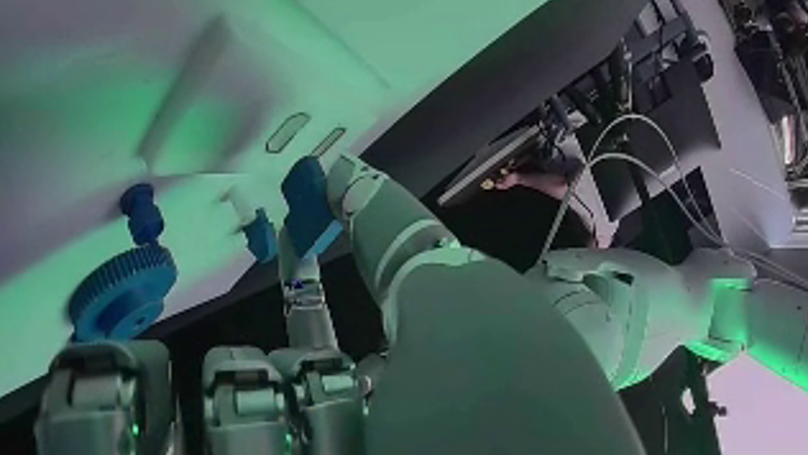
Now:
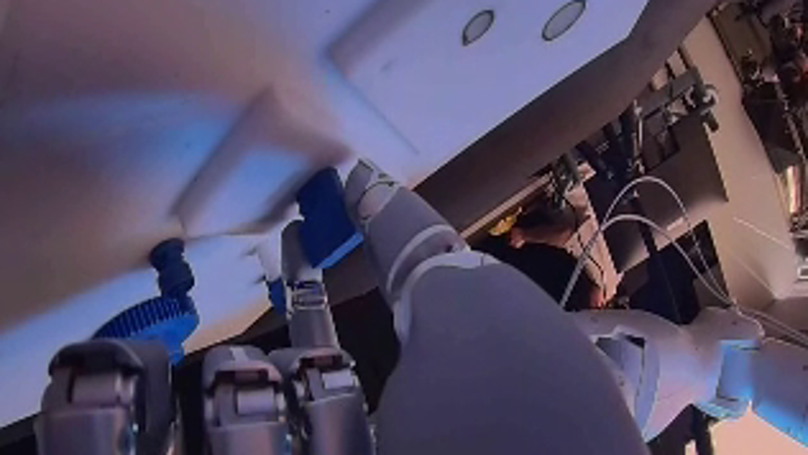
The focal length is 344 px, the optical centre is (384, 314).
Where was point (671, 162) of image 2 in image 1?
[663, 108]
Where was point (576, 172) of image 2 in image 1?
[567, 121]
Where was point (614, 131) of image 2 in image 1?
[603, 76]
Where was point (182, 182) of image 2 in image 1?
[145, 122]
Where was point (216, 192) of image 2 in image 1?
[177, 128]
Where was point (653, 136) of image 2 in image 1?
[644, 82]
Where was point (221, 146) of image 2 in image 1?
[179, 82]
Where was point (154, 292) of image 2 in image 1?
[128, 242]
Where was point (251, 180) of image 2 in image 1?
[212, 113]
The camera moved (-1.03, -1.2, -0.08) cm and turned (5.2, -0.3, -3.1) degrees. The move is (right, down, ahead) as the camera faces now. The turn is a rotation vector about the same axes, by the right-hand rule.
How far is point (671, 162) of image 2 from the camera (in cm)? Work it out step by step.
Match in image 1: (663, 108)
Lens distortion: too large to triangulate
Estimated depth ≈ 101.6 cm
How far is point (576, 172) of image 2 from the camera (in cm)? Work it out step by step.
Match in image 1: (567, 121)
Lens distortion: too large to triangulate
Estimated depth ≈ 121.5 cm
